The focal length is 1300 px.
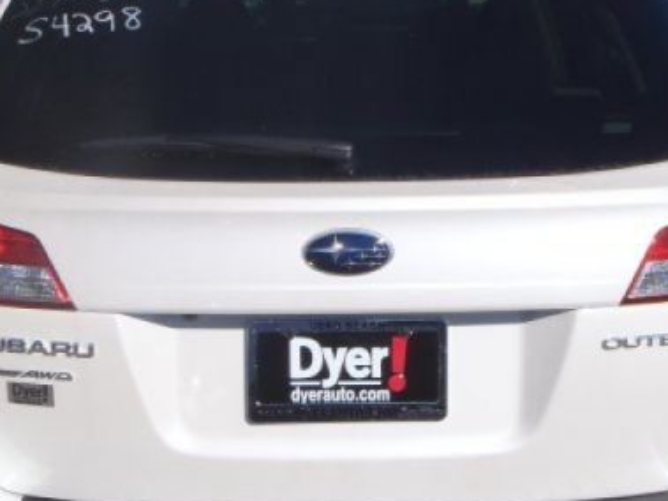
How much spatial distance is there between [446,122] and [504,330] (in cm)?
48

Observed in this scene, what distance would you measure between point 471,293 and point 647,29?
881 millimetres

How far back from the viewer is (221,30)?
9.76ft

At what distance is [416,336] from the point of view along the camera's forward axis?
2.55m

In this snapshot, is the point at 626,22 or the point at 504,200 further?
the point at 626,22

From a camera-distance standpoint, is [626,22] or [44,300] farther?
[626,22]

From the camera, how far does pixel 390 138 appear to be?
2.70 meters

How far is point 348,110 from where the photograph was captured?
2789 millimetres

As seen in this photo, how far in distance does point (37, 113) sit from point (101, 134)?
174 mm

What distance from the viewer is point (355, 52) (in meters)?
2.92

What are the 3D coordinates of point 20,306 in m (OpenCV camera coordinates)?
(-0.62, 0.11, 2.59)

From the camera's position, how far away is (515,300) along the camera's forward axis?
252 centimetres

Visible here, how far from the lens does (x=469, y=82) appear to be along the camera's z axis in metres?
2.86

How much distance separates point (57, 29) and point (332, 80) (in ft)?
2.08

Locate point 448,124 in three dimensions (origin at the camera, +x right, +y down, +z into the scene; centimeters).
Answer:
(24, -27, 277)

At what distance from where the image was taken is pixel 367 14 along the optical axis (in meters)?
2.96

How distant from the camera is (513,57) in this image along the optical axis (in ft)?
9.56

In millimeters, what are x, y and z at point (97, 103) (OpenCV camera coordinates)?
(-509, -317, 2807)

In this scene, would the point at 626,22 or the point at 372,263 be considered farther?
the point at 626,22

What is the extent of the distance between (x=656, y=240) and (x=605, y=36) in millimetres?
728

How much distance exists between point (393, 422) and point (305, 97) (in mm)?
732
